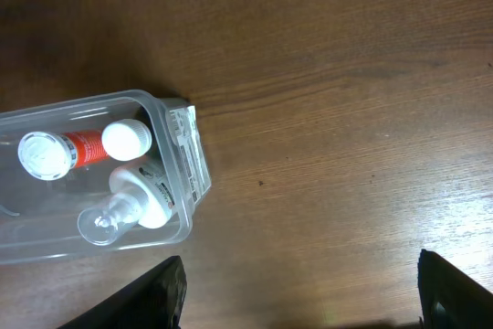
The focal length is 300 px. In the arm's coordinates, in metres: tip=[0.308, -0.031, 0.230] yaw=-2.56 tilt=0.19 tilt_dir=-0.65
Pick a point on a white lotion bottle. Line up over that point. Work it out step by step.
White lotion bottle: pixel (139, 204)
Going straight down, the gripper lands at: (304, 141)
Gap right in the picture ≈ -0.131 m
Gap up in the picture ≈ -0.034 m
Picture right, in the arm's axes = (cos(yaw), sin(yaw)) = (cos(-2.56), sin(-2.56)) = (-0.836, -0.549)
Picture up, in the arm's axes = (-sin(yaw), cos(yaw)) = (0.549, -0.836)
Move = gap right · picture right + gap up · picture up = -0.131 · (-0.836, -0.549) + (-0.034) · (0.549, -0.836) = (0.091, 0.100) m
Target = tip + move = (0.308, -0.031) + (0.091, 0.100) = (0.399, 0.069) m
Length of the move = √(0.091² + 0.100²) = 0.135 m
Lined up already (within 0.02 m)? 0.135 ≥ 0.02, so no
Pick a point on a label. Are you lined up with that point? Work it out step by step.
Label: pixel (82, 141)
Going straight down, the gripper lands at: (304, 141)
Gap right in the picture ≈ -0.166 m
Gap up in the picture ≈ 0.018 m
Picture right, in the arm's axes = (cos(yaw), sin(yaw)) = (cos(-2.56), sin(-2.56)) = (-0.836, -0.549)
Picture up, in the arm's axes = (-sin(yaw), cos(yaw)) = (0.549, -0.836)
Move = gap right · picture right + gap up · picture up = -0.166 · (-0.836, -0.549) + 0.018 · (0.549, -0.836) = (0.149, 0.076) m
Target = tip + move = (0.308, -0.031) + (0.149, 0.076) = (0.457, 0.045) m
Length of the move = √(0.149² + 0.076²) = 0.167 m
Lined up (within 0.02 m)? 0.167 ≥ 0.02, so no
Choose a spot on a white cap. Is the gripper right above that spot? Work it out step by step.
White cap: pixel (126, 136)
Going straight down, the gripper lands at: (304, 141)
Gap right in the picture ≈ -0.131 m
Gap up in the picture ≈ 0.023 m
Picture right, in the arm's axes = (cos(yaw), sin(yaw)) = (cos(-2.56), sin(-2.56)) = (-0.836, -0.549)
Picture up, in the arm's axes = (-sin(yaw), cos(yaw)) = (0.549, -0.836)
Move = gap right · picture right + gap up · picture up = -0.131 · (-0.836, -0.549) + 0.023 · (0.549, -0.836) = (0.122, 0.053) m
Target = tip + move = (0.308, -0.031) + (0.122, 0.053) = (0.430, 0.022) m
Length of the move = √(0.122² + 0.053²) = 0.133 m
Lined up (within 0.02 m)? 0.133 ≥ 0.02, so no
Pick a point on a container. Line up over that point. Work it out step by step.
Container: pixel (43, 205)
Going straight down, the gripper lands at: (304, 141)
Gap right in the picture ≈ -0.333 m
Gap up in the picture ≈ -0.088 m
Picture right, in the arm's axes = (cos(yaw), sin(yaw)) = (cos(-2.56), sin(-2.56)) = (-0.836, -0.549)
Picture up, in the arm's axes = (-sin(yaw), cos(yaw)) = (0.549, -0.836)
Move = gap right · picture right + gap up · picture up = -0.333 · (-0.836, -0.549) + (-0.088) · (0.549, -0.836) = (0.230, 0.256) m
Target = tip + move = (0.308, -0.031) + (0.230, 0.256) = (0.538, 0.225) m
Length of the move = √(0.230² + 0.256²) = 0.344 m
Lined up already (within 0.02 m)? 0.344 ≥ 0.02, so no
